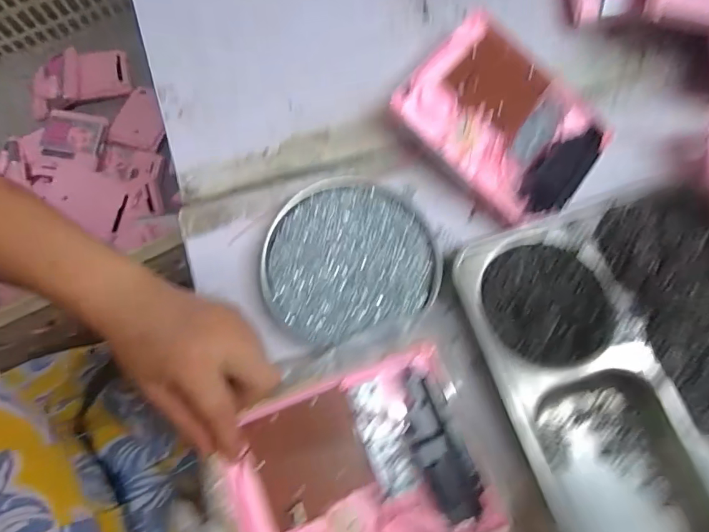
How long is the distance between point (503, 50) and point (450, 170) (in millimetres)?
125

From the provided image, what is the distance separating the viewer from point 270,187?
1.241ft

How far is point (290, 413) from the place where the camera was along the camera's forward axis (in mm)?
310

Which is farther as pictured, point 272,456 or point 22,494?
point 272,456

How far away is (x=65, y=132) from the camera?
1.022m

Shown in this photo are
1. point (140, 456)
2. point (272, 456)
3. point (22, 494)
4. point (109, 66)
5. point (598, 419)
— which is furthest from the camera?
point (109, 66)

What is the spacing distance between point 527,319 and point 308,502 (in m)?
0.201

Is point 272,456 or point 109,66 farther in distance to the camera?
point 109,66

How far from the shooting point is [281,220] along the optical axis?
35.0cm

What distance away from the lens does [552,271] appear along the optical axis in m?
0.337

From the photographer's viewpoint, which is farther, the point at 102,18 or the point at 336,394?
the point at 102,18

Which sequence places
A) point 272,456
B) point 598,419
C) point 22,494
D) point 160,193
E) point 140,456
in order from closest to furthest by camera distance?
1. point 22,494
2. point 272,456
3. point 598,419
4. point 140,456
5. point 160,193

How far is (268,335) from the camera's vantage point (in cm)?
34.4

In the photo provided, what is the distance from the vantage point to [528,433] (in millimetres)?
327

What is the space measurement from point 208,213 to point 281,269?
0.275 feet

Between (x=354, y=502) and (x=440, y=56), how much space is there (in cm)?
35.5

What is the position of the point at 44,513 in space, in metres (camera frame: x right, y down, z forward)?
(-0.148, 0.118, 0.210)

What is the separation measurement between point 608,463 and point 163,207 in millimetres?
895

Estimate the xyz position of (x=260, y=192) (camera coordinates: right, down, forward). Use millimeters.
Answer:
(-80, -62, 377)

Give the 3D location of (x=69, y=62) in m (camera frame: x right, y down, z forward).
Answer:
(-0.679, -0.483, 1.048)

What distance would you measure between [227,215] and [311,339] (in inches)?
5.04

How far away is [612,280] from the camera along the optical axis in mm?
330

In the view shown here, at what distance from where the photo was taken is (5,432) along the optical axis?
0.221m
